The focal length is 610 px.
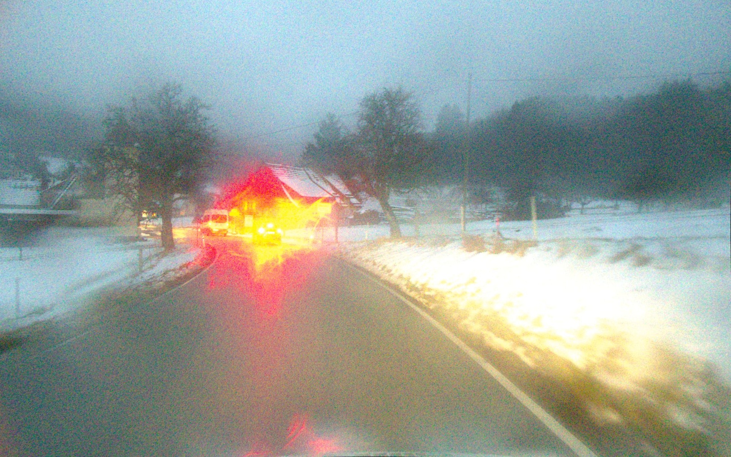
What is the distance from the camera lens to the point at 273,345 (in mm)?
8088

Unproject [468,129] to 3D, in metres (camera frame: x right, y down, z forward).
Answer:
(6.09, -5.68, 38.54)

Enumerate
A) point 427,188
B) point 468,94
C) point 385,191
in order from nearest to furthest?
point 385,191 < point 427,188 < point 468,94

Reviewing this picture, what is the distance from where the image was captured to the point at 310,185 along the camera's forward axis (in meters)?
40.6

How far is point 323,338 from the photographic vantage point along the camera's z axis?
8549 millimetres

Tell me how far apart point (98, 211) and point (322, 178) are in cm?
2284

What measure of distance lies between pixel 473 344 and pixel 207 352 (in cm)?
345

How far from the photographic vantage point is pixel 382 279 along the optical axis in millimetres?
18567

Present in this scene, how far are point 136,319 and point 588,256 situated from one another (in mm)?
7741

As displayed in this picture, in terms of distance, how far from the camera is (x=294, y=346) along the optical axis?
26.1 ft

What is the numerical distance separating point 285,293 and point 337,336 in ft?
19.3

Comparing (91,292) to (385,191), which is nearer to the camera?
(91,292)

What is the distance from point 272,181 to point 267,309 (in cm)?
6585

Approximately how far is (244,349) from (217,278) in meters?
12.2

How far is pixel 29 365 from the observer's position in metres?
7.21

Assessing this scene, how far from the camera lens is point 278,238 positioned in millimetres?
44031

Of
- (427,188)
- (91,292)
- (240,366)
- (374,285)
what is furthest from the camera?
(427,188)

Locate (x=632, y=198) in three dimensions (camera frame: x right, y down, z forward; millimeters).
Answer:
(30557, -2918, 71996)

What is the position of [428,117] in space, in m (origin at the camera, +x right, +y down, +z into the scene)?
(2.75, -4.92, 29.58)

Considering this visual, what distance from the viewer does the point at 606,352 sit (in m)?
5.92

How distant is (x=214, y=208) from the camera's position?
236ft

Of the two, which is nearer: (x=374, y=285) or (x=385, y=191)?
(x=374, y=285)

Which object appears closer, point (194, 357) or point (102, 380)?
point (102, 380)
